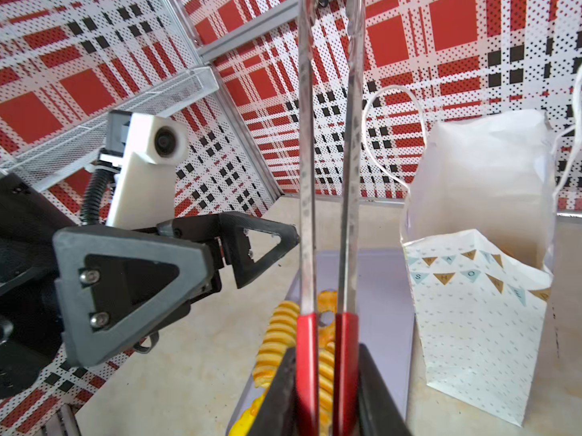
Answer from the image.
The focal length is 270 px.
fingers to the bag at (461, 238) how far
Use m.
0.146 meters

